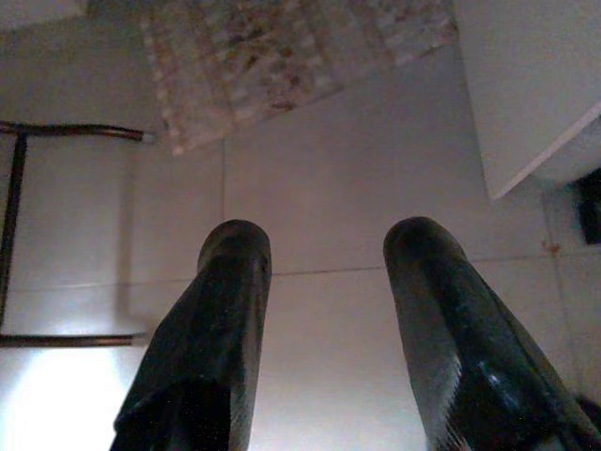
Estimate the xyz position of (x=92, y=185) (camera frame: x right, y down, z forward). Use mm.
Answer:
(-448, -79, 808)

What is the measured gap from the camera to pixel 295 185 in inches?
28.35

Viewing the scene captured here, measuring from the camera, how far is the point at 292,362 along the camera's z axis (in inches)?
25.14

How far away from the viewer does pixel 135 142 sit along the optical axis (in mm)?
810

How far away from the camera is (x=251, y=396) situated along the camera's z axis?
0.071m

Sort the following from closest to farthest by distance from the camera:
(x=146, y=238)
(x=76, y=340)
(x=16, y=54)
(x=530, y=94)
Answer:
(x=530, y=94)
(x=76, y=340)
(x=146, y=238)
(x=16, y=54)

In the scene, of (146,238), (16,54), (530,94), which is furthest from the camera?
(16,54)

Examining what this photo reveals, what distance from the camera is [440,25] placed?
74.1 centimetres

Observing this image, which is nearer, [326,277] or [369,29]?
[326,277]

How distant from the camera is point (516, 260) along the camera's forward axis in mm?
616

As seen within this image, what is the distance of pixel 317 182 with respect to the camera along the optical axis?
2.337ft

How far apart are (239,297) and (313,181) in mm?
654

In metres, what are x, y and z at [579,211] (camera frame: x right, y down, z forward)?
(0.448, -0.018, 0.608)

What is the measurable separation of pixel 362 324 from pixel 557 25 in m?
0.474

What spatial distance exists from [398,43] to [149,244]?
63.2 centimetres

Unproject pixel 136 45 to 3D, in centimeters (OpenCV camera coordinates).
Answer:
(-37.8, -40.4, 86.4)

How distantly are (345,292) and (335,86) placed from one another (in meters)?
0.399

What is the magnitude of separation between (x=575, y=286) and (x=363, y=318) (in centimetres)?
33.5

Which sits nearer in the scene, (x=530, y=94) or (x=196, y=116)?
(x=530, y=94)

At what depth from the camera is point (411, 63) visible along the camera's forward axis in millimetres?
733

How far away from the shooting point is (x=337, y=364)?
62.5 cm

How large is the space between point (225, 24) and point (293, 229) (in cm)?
49.0
